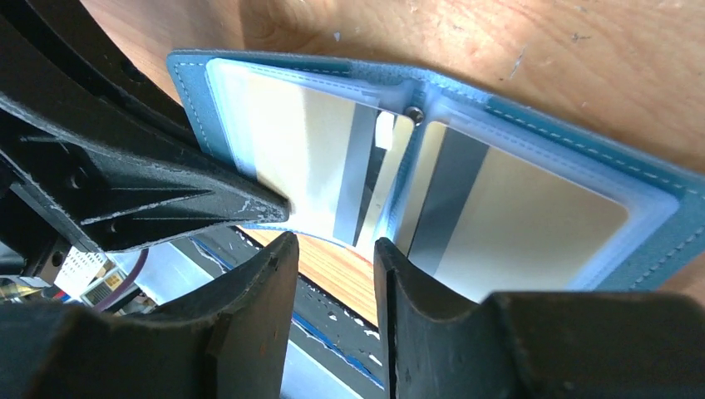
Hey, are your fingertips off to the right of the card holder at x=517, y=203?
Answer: nope
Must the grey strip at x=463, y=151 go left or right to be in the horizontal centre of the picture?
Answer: left
